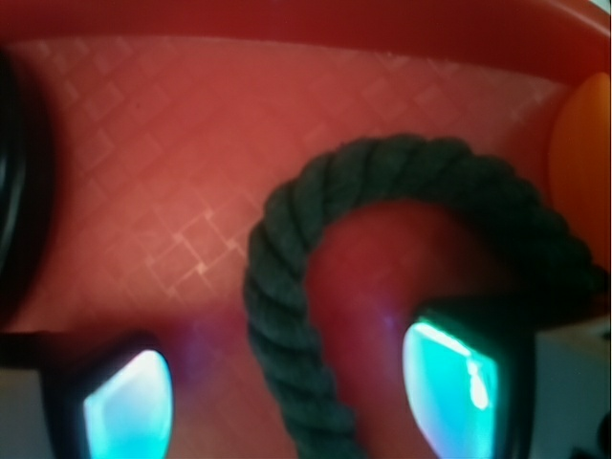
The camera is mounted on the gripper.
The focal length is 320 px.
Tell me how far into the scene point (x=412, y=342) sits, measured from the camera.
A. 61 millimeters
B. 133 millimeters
A.
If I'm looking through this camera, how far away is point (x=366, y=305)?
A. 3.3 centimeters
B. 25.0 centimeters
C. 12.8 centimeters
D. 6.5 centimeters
D.
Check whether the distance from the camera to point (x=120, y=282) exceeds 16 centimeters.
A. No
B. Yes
A.
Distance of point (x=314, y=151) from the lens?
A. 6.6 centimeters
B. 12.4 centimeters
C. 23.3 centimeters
A.
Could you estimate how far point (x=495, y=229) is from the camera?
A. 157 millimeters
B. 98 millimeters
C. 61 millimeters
C.
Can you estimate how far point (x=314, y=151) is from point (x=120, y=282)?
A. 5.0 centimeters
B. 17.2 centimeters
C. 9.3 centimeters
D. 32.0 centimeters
A.
